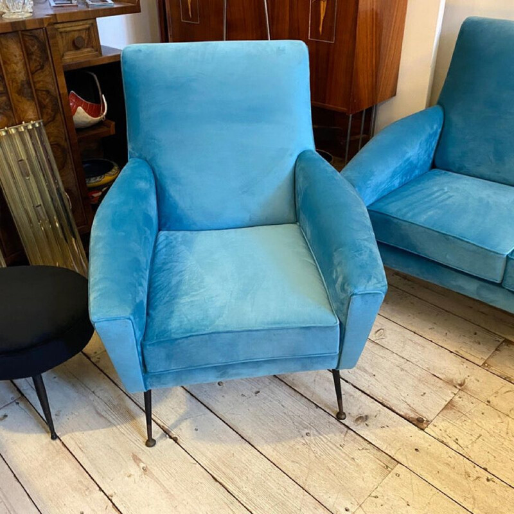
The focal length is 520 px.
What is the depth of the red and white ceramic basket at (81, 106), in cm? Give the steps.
Opposite edges: (88, 72), (88, 127)
True span ≈ 21.2 cm
Span in pixels = 127 − 72 = 55 px
Distance = focal length × true span ÷ span in pixels = 520 × 21.2 ÷ 55 = 200.4 cm
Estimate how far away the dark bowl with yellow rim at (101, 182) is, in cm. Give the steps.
Opposite edges: (96, 158), (96, 204)
True span ≈ 19.4 cm
Span in pixels = 204 − 158 = 46 px
Distance = focal length × true span ÷ span in pixels = 520 × 19.4 ÷ 46 = 219.3 cm
